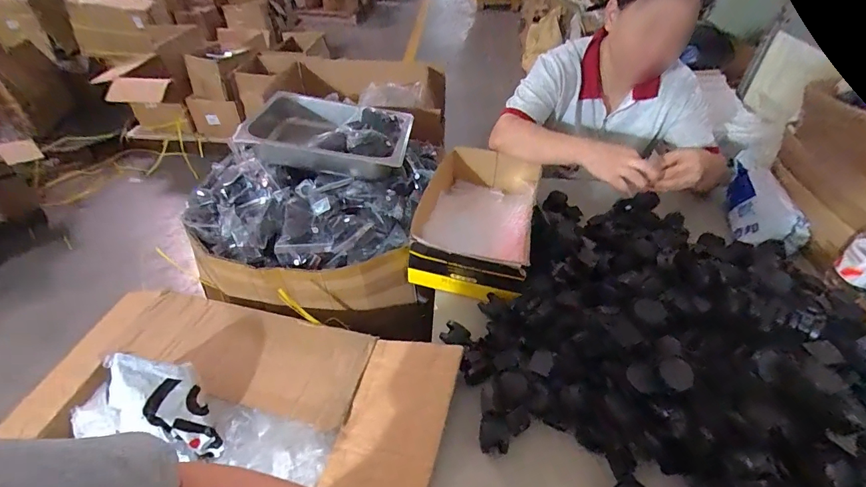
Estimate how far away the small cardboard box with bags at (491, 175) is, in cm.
84.8
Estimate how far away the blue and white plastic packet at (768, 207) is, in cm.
89.9
